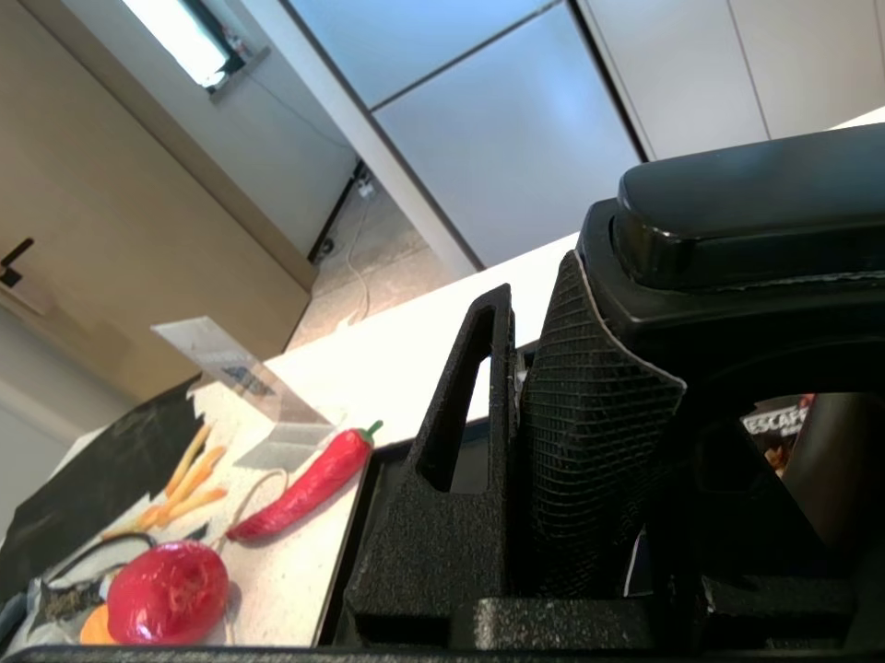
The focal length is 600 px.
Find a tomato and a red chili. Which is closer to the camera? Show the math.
Tomato: pixel (167, 589), depth ≈ 42.2 cm
Red chili: pixel (305, 483), depth ≈ 49.5 cm
Comparison: 42.2 < 49.5
Closer: tomato
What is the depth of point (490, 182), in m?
1.85
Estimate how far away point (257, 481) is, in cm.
57.9
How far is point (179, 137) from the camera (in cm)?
268.0
